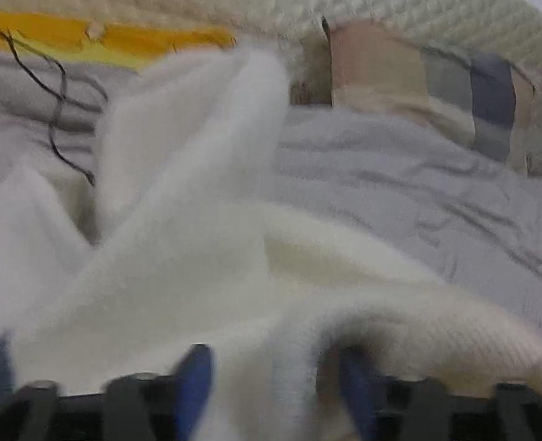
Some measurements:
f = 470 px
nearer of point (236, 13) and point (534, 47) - point (236, 13)
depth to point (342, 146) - 69.3 cm
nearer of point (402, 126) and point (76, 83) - point (76, 83)
